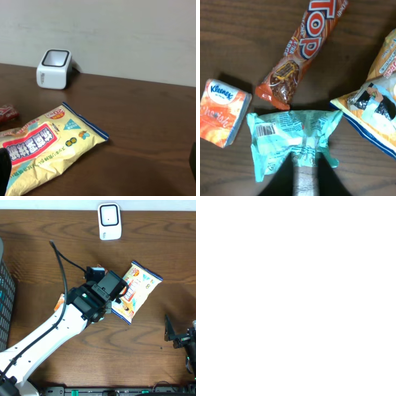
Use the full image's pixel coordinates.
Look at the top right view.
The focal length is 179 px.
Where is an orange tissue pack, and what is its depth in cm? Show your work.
Position in the image: (218, 112)
Edges: (207, 140), (231, 85)
Span in pixels = √((231 - 207)² + (140 - 85)²) = 60 px
True span ≈ 7.2 cm
Depth = focal length × true span / span in pixels = 179 × 7.2 / 60 = 21.5 cm
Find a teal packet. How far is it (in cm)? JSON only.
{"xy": [286, 136], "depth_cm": 20.9}
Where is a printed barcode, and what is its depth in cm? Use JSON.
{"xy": [266, 130], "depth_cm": 21.4}
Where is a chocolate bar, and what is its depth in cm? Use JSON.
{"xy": [298, 60], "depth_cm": 21.9}
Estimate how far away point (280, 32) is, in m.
0.244
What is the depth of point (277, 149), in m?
0.210
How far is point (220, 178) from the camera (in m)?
0.242
